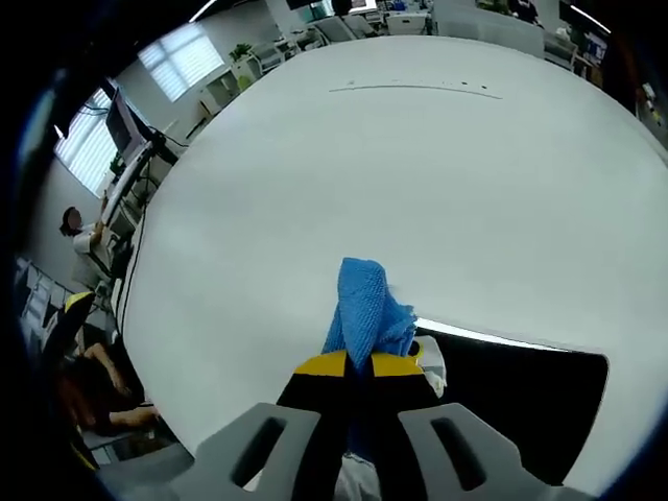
Q: 70 millimeters — is the blue woven cleaning cloth located at 365,313 closer than that to the camera?
A: nope
Q: Out of the surface at 421,73 and the surface at 180,122, which one is the farther away?
A: the surface at 180,122
Q: What's the depth of the surface at 246,233 in this frame (mm)?
A: 211 millimeters
Q: The surface at 190,192 — depth (mm)?
A: 303 millimeters
